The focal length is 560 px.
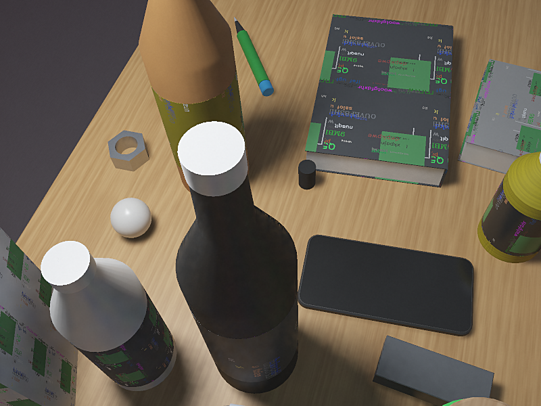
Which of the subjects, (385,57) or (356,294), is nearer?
(356,294)

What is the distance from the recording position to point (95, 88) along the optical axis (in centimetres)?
190.6

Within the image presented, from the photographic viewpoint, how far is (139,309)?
1.280 ft

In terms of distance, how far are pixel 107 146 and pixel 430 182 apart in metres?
0.360

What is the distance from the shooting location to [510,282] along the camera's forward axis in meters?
0.526

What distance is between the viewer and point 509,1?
0.733 m

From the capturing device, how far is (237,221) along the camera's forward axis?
27.8 centimetres

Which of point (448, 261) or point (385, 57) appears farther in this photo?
point (385, 57)

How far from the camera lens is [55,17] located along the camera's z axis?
6.921ft

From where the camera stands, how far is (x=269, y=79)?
0.678 meters

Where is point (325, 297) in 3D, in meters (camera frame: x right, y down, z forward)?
(0.051, 0.088, 0.518)

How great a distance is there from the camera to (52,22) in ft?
6.877

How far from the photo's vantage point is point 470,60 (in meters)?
0.680

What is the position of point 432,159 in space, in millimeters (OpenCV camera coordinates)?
(164, -44, 564)

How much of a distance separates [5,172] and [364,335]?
154.5cm

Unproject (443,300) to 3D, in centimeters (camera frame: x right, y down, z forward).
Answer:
(16.0, 8.9, 51.2)

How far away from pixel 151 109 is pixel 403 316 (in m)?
0.372

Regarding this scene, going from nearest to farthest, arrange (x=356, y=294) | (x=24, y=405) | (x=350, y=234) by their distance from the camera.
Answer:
1. (x=24, y=405)
2. (x=356, y=294)
3. (x=350, y=234)

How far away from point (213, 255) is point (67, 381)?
25.7 centimetres

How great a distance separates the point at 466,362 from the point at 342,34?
39.3 centimetres

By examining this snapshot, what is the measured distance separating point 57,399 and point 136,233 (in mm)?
169

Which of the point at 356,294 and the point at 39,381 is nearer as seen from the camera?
the point at 39,381

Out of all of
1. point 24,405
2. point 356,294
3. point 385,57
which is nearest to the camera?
point 24,405
